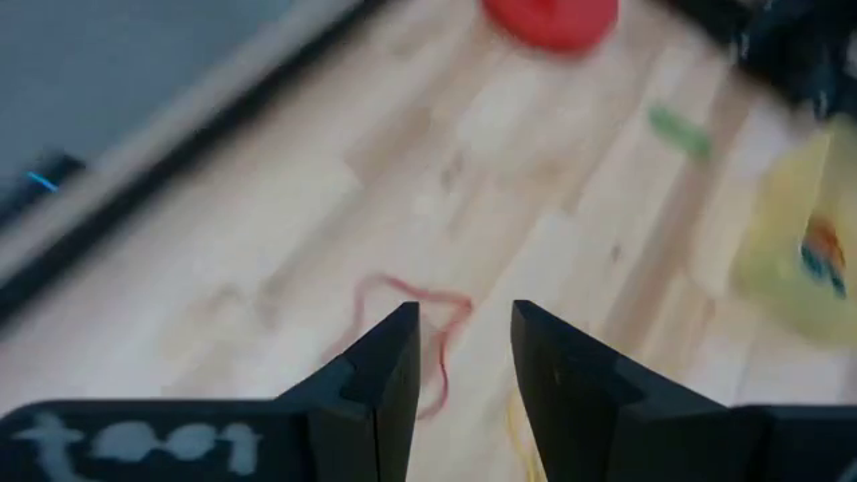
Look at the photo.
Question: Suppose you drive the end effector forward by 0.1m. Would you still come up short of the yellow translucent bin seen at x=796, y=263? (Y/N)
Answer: Y

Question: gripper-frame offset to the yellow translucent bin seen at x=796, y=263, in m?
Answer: 0.287 right, 0.078 down, 0.229 forward

